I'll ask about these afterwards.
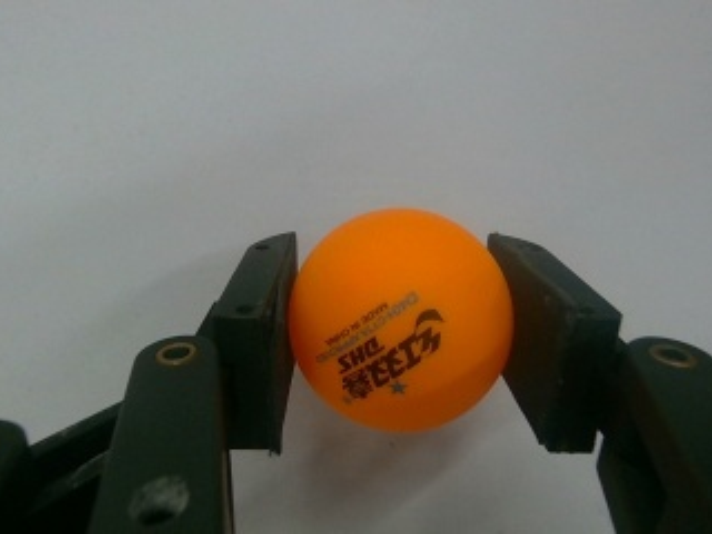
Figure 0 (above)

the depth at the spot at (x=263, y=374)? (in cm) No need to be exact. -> Somewhere near 8 centimetres.
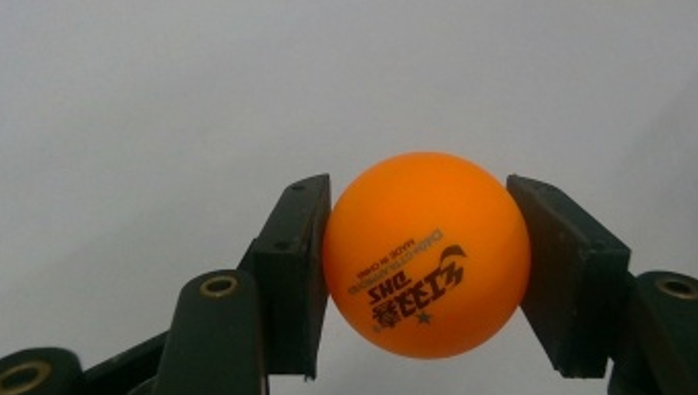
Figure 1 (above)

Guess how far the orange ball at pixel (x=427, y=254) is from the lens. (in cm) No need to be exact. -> Close to 8 centimetres.
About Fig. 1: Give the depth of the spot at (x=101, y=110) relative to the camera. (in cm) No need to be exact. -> 21 centimetres from the camera.
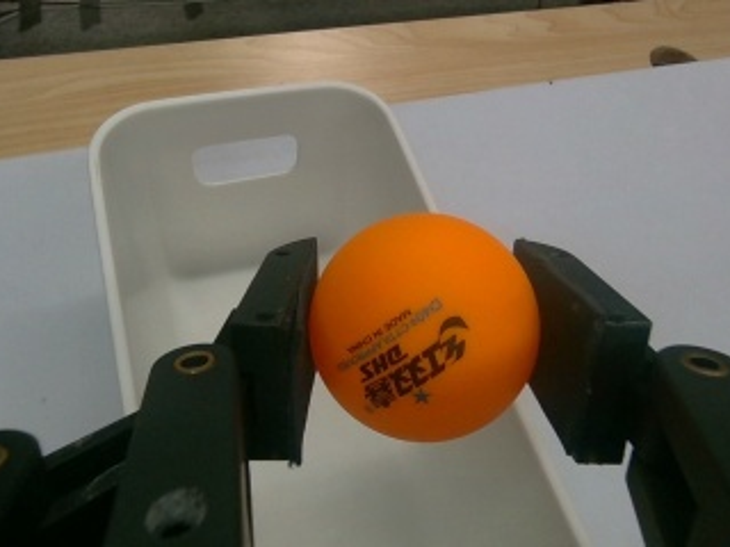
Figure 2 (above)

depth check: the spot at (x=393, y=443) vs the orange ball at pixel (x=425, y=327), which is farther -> Farther: the spot at (x=393, y=443)
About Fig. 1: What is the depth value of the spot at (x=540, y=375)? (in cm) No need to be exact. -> 18 centimetres from the camera.
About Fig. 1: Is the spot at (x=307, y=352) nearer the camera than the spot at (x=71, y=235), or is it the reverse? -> That's the spot at (x=307, y=352).
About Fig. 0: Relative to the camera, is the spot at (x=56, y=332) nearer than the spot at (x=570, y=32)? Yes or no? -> Yes
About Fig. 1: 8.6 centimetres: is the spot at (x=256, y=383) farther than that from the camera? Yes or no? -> No
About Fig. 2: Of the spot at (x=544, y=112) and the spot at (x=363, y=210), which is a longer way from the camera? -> It would be the spot at (x=544, y=112).
